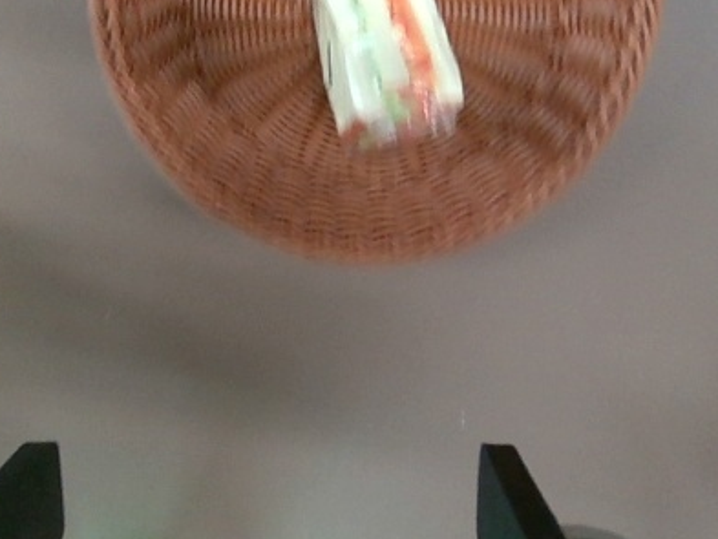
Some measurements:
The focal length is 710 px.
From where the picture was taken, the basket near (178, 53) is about 40.8cm away.
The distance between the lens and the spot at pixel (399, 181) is 44.9cm.
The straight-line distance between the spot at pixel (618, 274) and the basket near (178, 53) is 32.5cm.
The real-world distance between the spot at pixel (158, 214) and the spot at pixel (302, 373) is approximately 16.0cm.
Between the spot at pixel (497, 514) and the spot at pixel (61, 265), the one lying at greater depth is the spot at pixel (61, 265).
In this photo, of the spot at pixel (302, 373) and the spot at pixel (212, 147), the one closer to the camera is the spot at pixel (212, 147).
